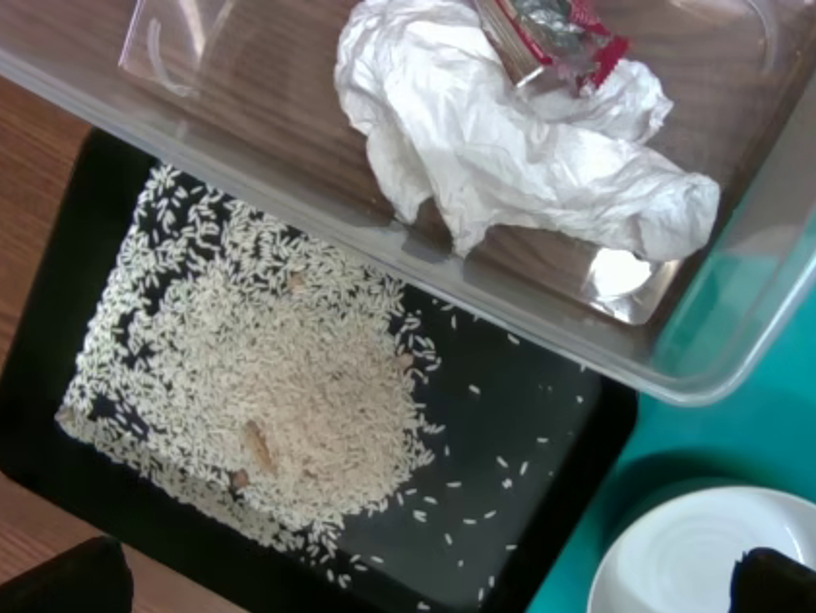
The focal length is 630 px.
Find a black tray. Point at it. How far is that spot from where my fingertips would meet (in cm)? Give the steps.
Where the fingertips would meet: at (429, 574), depth: about 9.5 cm
Black tray: at (549, 466), depth: about 31.1 cm
Forward = object depth - fingertip depth = 31.1 - 9.5 = 21.6 cm
Right of the fingertips: about 5.7 cm
Down from the fingertips: about 2.3 cm
Straight-line distance = sqrt(forward^2 + right^2 + down^2) = sqrt(21.6^2 + 5.7^2 + 2.3^2) = 22.5 cm
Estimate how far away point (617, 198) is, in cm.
24.2
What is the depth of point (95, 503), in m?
0.327
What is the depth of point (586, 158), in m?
0.239
